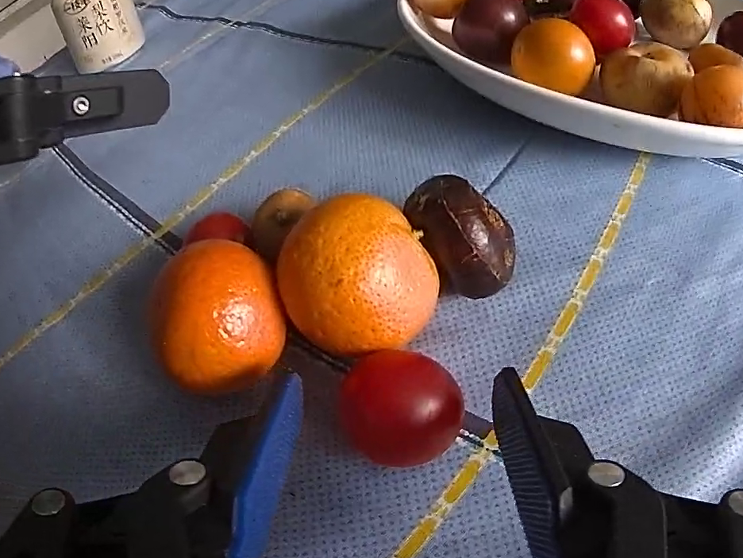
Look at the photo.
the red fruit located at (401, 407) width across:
3 cm.
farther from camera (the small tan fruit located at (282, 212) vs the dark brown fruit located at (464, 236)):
The small tan fruit.
